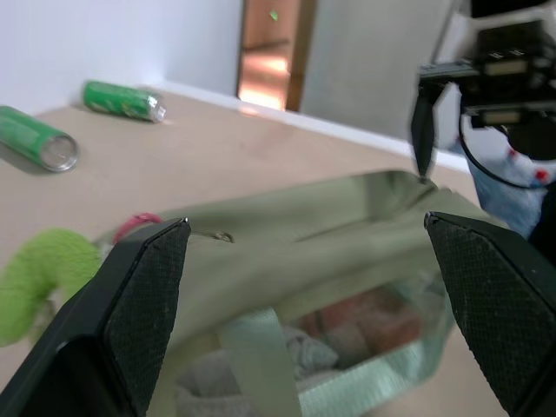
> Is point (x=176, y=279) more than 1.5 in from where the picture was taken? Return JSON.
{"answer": true}
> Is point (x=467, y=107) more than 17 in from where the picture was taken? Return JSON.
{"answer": false}
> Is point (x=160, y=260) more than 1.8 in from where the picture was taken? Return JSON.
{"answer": true}
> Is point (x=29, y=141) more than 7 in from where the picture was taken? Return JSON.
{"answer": true}
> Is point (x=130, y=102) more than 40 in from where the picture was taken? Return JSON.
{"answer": false}
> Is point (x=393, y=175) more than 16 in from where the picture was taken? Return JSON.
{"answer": false}
